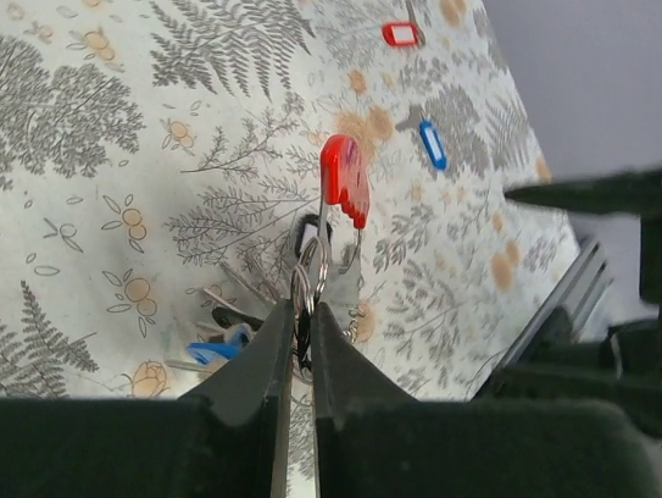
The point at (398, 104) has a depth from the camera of 17 in.
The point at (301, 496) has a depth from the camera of 10 in.
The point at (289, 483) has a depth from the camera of 10 in.
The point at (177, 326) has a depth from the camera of 9 in.
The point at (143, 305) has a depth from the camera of 9 in.
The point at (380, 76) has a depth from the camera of 16 in.
